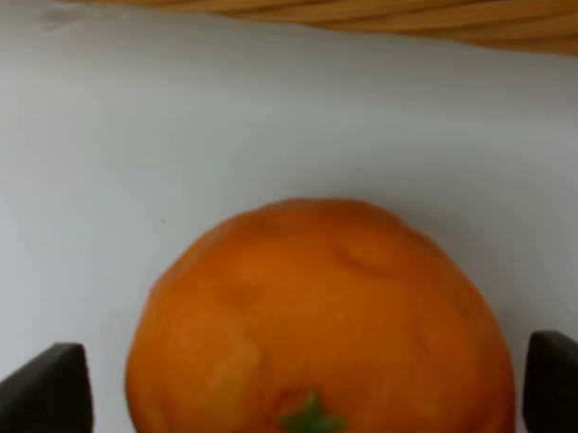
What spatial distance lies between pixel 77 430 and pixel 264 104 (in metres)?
0.096

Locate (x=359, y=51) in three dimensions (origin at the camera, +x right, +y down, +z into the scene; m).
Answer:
(0.020, -0.047, 0.165)

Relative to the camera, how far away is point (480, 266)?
0.155 m

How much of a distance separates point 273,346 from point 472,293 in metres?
0.040

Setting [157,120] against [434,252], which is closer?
[434,252]

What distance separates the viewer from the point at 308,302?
0.101 m

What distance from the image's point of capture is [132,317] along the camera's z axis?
0.519 feet

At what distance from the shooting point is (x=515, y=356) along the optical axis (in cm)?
15.2

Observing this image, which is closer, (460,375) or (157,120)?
(460,375)

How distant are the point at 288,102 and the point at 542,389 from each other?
9.8 cm

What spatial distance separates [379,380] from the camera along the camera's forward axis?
0.318ft

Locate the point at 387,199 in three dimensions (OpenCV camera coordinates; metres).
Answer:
(0.027, -0.005, 0.159)

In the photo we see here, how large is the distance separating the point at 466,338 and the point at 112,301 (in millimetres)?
99

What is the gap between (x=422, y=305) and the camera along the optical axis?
0.102m

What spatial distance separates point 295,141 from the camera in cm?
16.2

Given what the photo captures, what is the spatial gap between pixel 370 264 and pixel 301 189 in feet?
0.190

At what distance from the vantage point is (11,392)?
0.313ft

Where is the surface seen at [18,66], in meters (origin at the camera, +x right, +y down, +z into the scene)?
(-0.079, -0.044, 0.171)

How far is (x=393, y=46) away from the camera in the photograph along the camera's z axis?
6.46 inches
